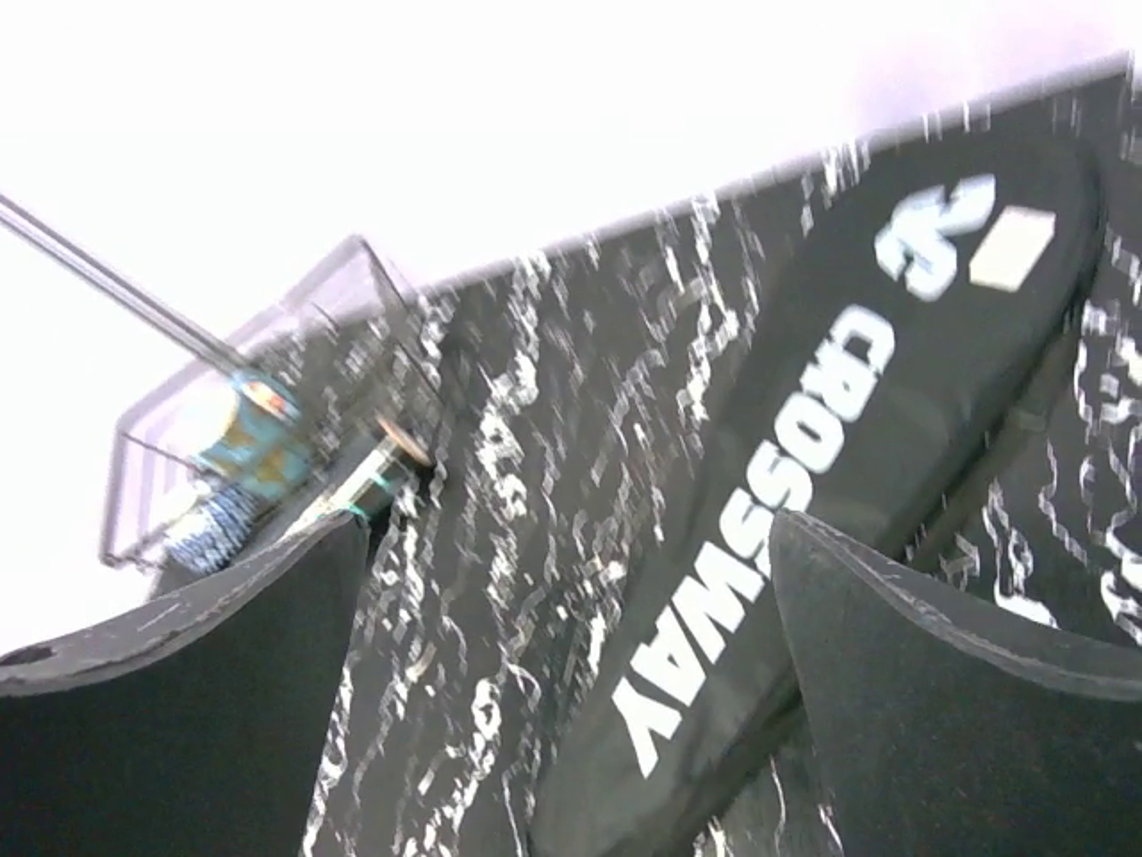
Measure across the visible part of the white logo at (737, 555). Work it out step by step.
Real size: about 36.1 cm
Edges: (630, 735), (880, 317)
Size in pixels = sqrt((880 - 630)^2 + (735 - 317)^2) = 487 px
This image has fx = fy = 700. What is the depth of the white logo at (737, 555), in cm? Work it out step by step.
Depth = focal length * real size / size in pixels = 700 * 36.1 / 487 = 51.9 cm
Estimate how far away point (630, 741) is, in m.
0.47
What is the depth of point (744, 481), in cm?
52.5
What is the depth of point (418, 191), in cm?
78.1
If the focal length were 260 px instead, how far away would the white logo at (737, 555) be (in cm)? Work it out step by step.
Depth = focal length * real size / size in pixels = 260 * 36.1 / 487 = 19.3 cm
